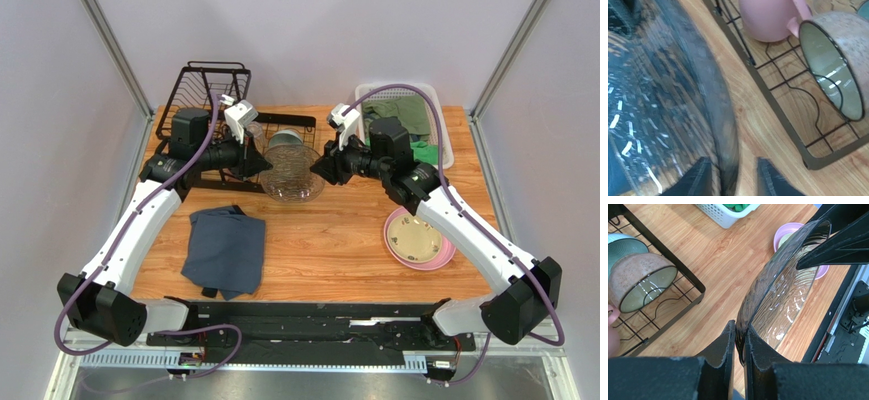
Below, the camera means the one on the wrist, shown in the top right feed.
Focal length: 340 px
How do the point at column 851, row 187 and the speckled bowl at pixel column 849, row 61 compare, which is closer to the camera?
Pretty sure it's the speckled bowl at pixel column 849, row 61.
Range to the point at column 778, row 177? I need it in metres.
I'd say 0.114 m.
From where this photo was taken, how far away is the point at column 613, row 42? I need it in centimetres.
I'd estimate 19.7 cm.
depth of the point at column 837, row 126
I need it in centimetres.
Roughly 43.6 cm.
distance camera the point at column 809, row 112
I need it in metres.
Roughly 0.451 m from the viewpoint.
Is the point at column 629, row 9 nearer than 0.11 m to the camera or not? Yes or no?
no
